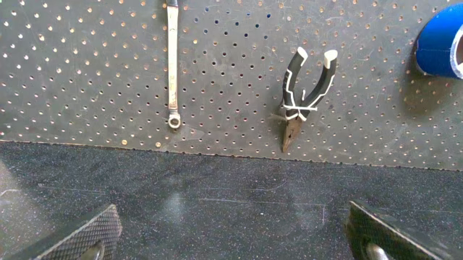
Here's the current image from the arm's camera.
pre-approach gripper alignment for the wrench at pixel (171, 36) - Left: 0.085 m; up: 0.049 m
side shift to align with the blue tape roll at pixel (439, 43) - Right: 0.242 m
the dark pegboard at pixel (84, 47) left or right of hand - Left
side shift to align with the pliers at pixel (298, 111) - Right: 0.081 m
Gripper-view vertical move to the blue tape roll at pixel (439, 43) - Up
wrist frame vert delta from the gripper axis to the dark pegboard at pixel (84, 47) - Up: 0.036 m
the dark pegboard at pixel (84, 47) forward separation from the gripper tips along the gripper's axis - 0.237 m
remaining stroke from the fingertips to the wrench at pixel (171, 36) - 0.239 m
